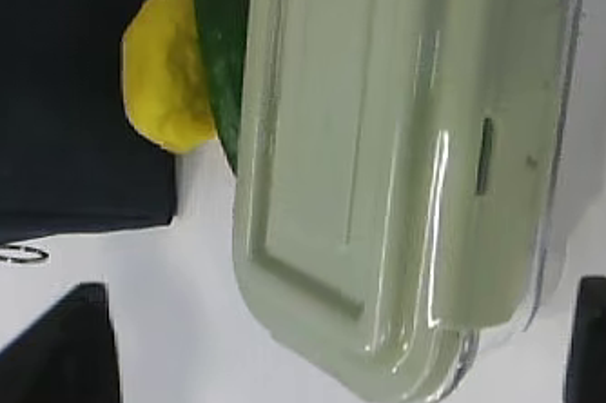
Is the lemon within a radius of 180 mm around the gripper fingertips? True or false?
False

